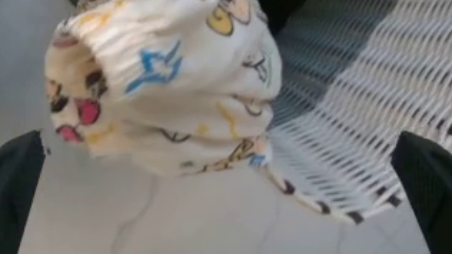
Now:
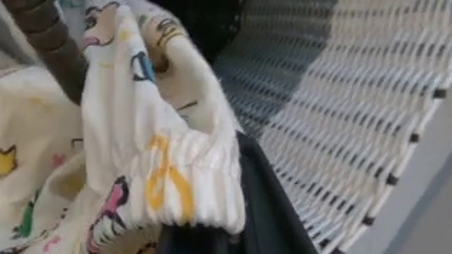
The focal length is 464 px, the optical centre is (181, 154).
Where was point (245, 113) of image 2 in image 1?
[311, 72]
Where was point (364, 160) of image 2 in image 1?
[426, 112]
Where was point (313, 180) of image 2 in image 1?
[375, 133]
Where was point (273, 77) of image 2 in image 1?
[341, 37]
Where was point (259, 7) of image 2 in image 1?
out of view
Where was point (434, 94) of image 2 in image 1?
out of view
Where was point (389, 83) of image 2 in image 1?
out of view
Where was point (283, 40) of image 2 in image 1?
[354, 0]
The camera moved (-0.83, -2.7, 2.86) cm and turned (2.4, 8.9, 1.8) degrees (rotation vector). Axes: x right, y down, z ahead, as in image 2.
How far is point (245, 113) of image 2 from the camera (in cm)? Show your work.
In image 1: (311, 72)
Lens distortion: small
With the camera's turn undone = (311, 72) rotated by (-2.4, -8.9, -1.8) degrees = (233, 91)
Parallax in y = 91 − 113 = -22 px
Pixels from centre = 91 − 154 = -63 px
Depth = (focal length × move down − pixels from centre × move ahead) ÷ parallax = (464 × (-2.7) − (-63) × 2.86) ÷ (-22) = (-1252.8 − (-180.18)) ÷ (-22) = -1072.62 ÷ (-22) = 48.8 cm
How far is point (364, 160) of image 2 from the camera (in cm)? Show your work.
In image 1: (426, 112)
Lens distortion: small
With the camera's turn undone = (426, 112) rotated by (-2.4, -8.9, -1.8) degrees = (339, 128)
Parallax in y = 128 − 160 = -32 px
Pixels from centre = 128 − 154 = -26 px
Depth = (focal length × move down − pixels from centre × move ahead) ÷ parallax = (464 × (-2.7) − (-26) × 2.86) ÷ (-32) = (-1252.8 − (-74.36)) ÷ (-32) = -1178.44 ÷ (-32) = 36.8 cm
